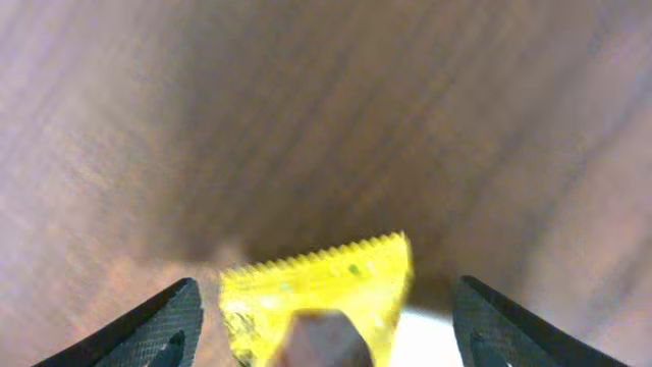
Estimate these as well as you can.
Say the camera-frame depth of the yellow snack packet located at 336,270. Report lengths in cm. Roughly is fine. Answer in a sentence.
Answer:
The camera sees the yellow snack packet located at 336,270 at a depth of 9 cm.
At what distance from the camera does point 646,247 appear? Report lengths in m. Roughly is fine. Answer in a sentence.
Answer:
The depth of point 646,247 is 0.09 m.
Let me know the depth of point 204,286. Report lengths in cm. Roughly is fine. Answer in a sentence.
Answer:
The z-distance from the camera to point 204,286 is 12 cm.
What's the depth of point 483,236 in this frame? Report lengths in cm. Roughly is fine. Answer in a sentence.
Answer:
In this image, the depth of point 483,236 is roughly 9 cm.
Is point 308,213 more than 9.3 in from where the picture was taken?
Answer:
no
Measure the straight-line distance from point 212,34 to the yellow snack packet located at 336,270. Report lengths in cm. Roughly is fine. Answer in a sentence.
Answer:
The direct distance between point 212,34 and the yellow snack packet located at 336,270 works out to 8 cm.
